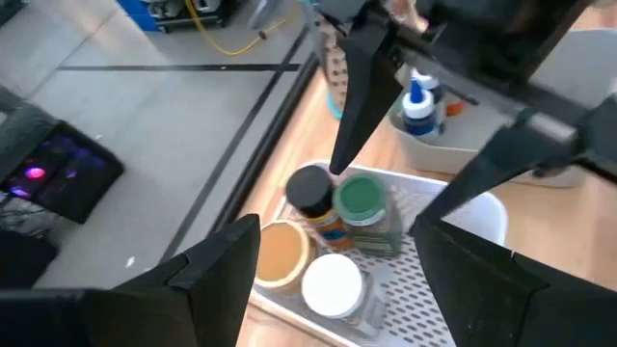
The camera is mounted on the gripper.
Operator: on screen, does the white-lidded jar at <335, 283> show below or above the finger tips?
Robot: below
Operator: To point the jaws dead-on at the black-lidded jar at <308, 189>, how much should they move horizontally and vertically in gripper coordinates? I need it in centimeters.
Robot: left 1.3 centimeters / down 5.1 centimeters
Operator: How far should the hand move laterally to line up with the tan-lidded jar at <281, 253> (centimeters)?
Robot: left 3.5 centimeters
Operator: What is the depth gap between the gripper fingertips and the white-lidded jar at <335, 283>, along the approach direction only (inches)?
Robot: about 3.6 inches
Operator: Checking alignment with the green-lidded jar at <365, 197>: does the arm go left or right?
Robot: right
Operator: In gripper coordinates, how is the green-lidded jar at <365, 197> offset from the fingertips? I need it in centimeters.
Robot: right 3.4 centimeters / down 4.8 centimeters / forward 13.9 centimeters
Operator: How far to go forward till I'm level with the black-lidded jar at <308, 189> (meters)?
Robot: about 0.162 meters
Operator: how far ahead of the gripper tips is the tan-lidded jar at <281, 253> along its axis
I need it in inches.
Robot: about 4.8 inches
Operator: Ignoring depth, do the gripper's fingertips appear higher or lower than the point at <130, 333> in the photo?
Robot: higher
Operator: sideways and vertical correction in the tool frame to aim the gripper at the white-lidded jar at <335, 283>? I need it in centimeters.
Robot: right 0.7 centimeters / down 9.6 centimeters
